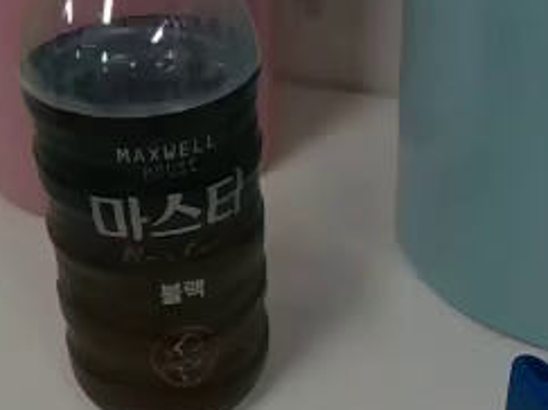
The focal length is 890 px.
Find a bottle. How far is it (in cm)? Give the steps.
Pixel: (138, 82)
Endpoints: (34, 129), (257, 122)
Size in pixels = √((257 − 34)² + (129 − 122)²) = 223 px
Physical size ≈ 6.2 cm
Depth = focal length × physical size ÷ size in pixels = 890 × 6.2 ÷ 223 = 24.7 cm
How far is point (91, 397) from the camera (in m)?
0.30
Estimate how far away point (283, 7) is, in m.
0.48
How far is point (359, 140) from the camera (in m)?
0.44
